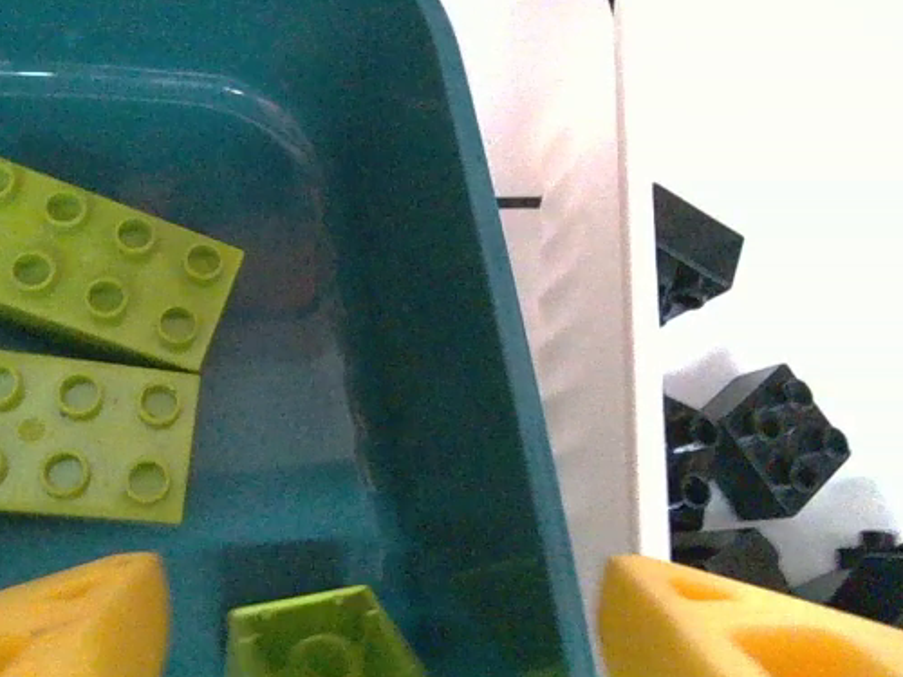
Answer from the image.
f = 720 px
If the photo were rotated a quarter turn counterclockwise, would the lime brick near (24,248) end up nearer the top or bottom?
bottom
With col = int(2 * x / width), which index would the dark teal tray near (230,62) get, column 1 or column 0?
column 0
